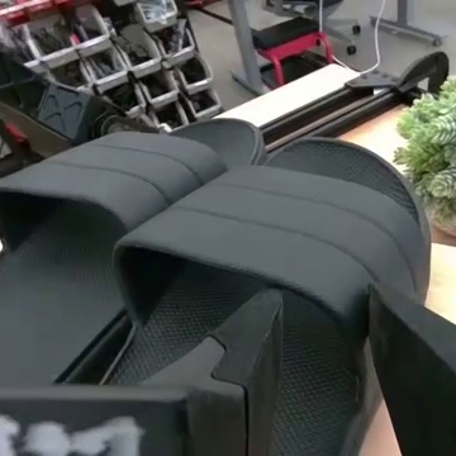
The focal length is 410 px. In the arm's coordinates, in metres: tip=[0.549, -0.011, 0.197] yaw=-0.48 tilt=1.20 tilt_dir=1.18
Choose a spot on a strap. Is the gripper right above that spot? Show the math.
Strap: at (303, 229)
Where the gripper would land: (323, 299)
Gap right in the image: about -0.003 m
Gap up in the image: about 0.023 m
Image right, in the arm's axes = (cos(yaw), sin(yaw)) = (cos(-0.48), sin(-0.48)) = (0.887, -0.462)
Image up, in the arm's axes = (-sin(yaw), cos(yaw)) = (0.462, 0.887)
Move = gap right * image right + gap up * image up = -0.003 * (0.887, -0.462) + 0.023 * (0.462, 0.887) = (0.008, 0.022) m
Goal = tip + move = (0.549, -0.011) + (0.008, 0.022) = (0.557, 0.011) m
Length of the move = sqrt(0.008^2 + 0.022^2) = 0.023 m
Lined up (within 0.02 m)? 0.023 >= 0.02, so no
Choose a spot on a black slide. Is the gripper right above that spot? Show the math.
Black slide: at (13, 335)
Where the gripper would land: (323, 299)
Gap right in the image: about -0.130 m
Gap up in the image: about 0.025 m (as if seen from straight overhead; perspective puts the point's pixel below the landing spot)
Image right, in the arm's axes = (cos(yaw), sin(yaw)) = (cos(-0.48), sin(-0.48)) = (0.887, -0.462)
Image up, in the arm's axes = (-sin(yaw), cos(yaw)) = (0.462, 0.887)
Move = gap right * image right + gap up * image up = -0.130 * (0.887, -0.462) + 0.025 * (0.462, 0.887) = (-0.104, 0.082) m
Goal = tip + move = (0.549, -0.011) + (-0.104, 0.082) = (0.445, 0.071) m
Length of the move = sqrt((-0.104)^2 + 0.082^2) = 0.132 m
Lined up (within 0.02 m)? 0.132 >= 0.02, so no
